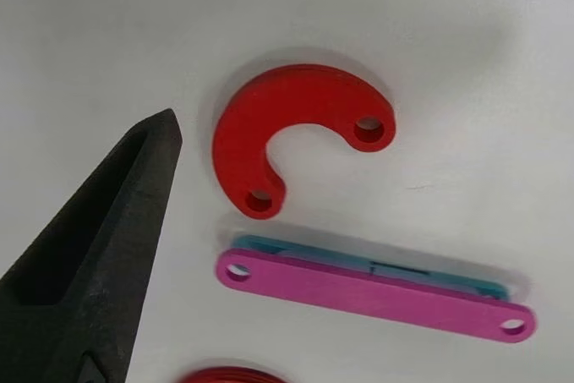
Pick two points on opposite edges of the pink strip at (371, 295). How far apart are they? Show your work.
Physical size ≈ 13.1 cm
Opposite edges: (216, 264), (535, 328)
Size in pixels = √((535 − 216)² + (328 − 264)²) = 325 px
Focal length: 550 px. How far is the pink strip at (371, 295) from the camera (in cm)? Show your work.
Depth = focal length × physical size ÷ size in pixels = 550 × 13.1 ÷ 325 = 22.2 cm
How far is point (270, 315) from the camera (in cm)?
24.5
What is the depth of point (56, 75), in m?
0.188
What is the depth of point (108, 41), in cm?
18.0
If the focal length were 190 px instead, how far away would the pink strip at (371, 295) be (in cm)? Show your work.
Depth = focal length × physical size ÷ size in pixels = 190 × 13.1 ÷ 325 = 7.7 cm
